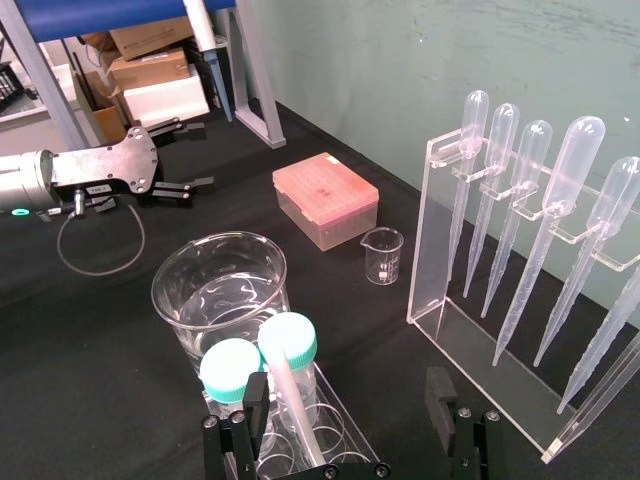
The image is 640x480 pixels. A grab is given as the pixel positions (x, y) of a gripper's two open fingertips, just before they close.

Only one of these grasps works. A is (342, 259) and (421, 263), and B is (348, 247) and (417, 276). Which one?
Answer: A

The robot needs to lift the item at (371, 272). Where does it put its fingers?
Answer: [[351, 259], [411, 261]]

